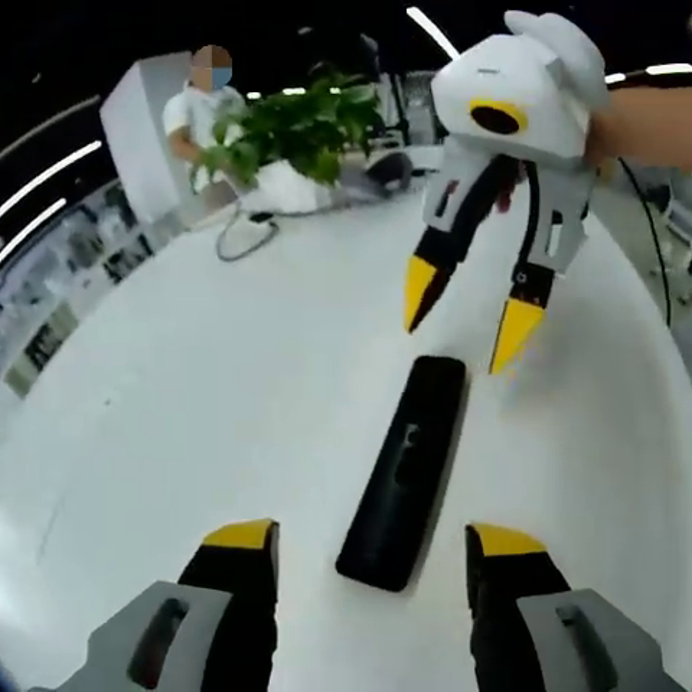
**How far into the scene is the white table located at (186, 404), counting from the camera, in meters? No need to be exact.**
It's 0.26 meters away.

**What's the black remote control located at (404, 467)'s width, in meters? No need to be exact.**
Somewhere near 0.04 meters.

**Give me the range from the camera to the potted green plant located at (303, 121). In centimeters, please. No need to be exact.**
Roughly 37 centimeters.

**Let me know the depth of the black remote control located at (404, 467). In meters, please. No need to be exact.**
About 0.17 meters.

